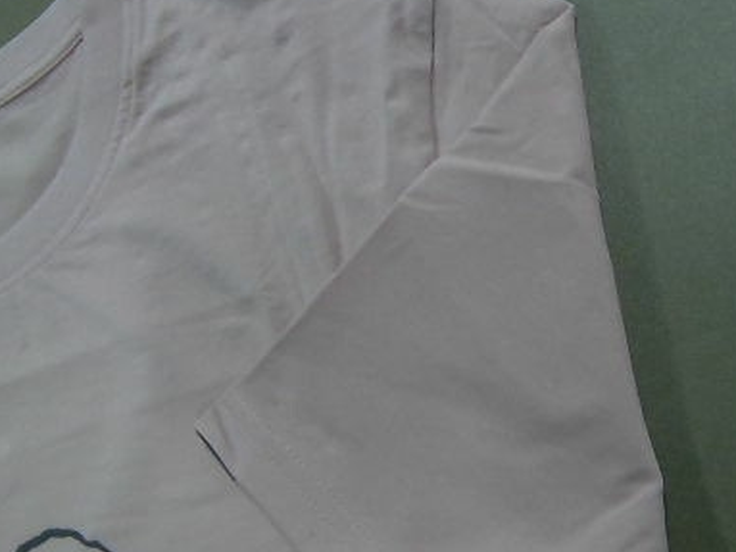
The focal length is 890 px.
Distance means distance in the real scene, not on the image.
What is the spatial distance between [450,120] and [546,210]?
1.76 inches

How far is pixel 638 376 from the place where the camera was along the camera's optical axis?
0.802 feet

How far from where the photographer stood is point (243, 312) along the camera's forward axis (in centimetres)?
29.7

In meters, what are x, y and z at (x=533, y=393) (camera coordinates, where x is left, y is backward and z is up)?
(-0.047, -0.252, -0.033)

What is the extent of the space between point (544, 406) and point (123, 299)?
0.496ft

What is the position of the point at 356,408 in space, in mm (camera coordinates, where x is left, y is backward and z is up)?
(3, -273, -40)

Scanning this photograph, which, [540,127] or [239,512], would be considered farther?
[239,512]

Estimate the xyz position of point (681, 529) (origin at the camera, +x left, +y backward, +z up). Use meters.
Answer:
(-0.083, -0.234, -0.068)

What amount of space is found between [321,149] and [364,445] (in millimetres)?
96

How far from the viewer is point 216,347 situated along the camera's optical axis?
29.9cm

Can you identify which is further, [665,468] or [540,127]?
[540,127]

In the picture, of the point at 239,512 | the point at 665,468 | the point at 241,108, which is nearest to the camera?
the point at 665,468

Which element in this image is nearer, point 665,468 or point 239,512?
point 665,468

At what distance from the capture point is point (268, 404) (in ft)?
0.936

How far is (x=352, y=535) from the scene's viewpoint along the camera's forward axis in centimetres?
26.8

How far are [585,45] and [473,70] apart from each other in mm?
36

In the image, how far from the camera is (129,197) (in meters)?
0.322

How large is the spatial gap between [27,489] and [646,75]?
0.804 ft

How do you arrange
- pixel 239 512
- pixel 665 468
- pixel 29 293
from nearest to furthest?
1. pixel 665 468
2. pixel 239 512
3. pixel 29 293

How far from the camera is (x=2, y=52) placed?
1.171ft

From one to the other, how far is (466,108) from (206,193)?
0.312ft

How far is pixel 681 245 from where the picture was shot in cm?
24.5

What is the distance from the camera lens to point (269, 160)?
0.989 feet
